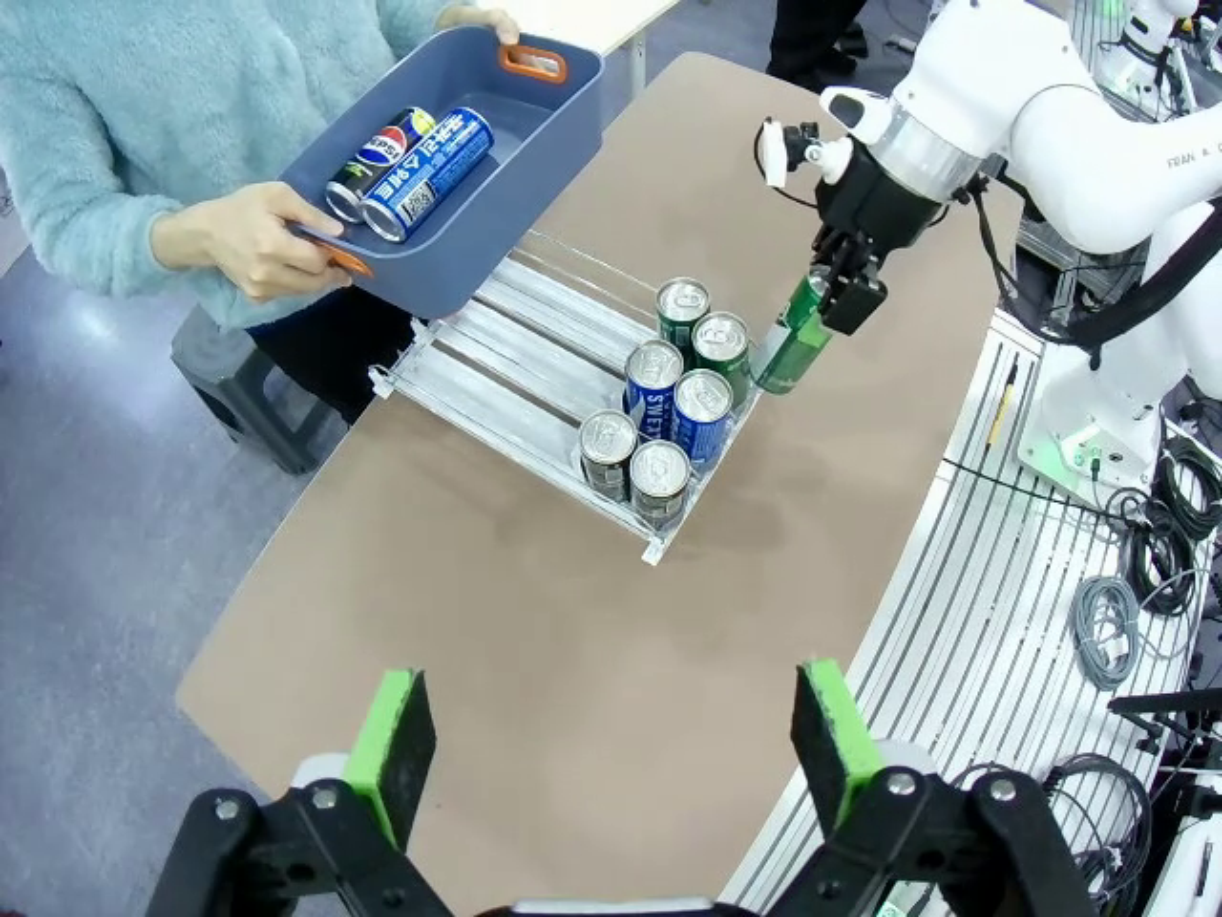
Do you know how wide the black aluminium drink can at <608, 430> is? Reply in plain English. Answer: I'd estimate 43mm.
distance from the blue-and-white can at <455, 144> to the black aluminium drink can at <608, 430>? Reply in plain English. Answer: I get 292mm.
